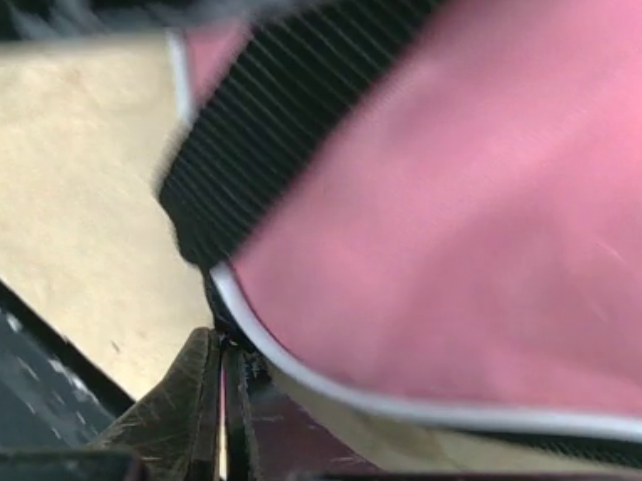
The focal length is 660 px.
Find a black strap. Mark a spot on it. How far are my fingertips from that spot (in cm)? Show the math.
Where the fingertips would meet: pixel (223, 344), depth ~ 14.9 cm
Black strap: pixel (295, 79), depth ~ 11.4 cm
Forward = object depth - fingertip depth = 11.4 - 14.9 = -3.5 cm
Right of the fingertips ~ 1.3 cm
Down from the fingertips ~ -5.0 cm
Distance = sqrt(forward**2 + right**2 + down**2) = sqrt((-3.5)**2 + 1.3**2 + (-5.0)**2) = 6.2 cm
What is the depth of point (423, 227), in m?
0.125
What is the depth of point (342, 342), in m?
0.134
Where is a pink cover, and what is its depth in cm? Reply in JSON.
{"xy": [512, 245], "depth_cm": 11.9}
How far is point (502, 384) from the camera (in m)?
0.122
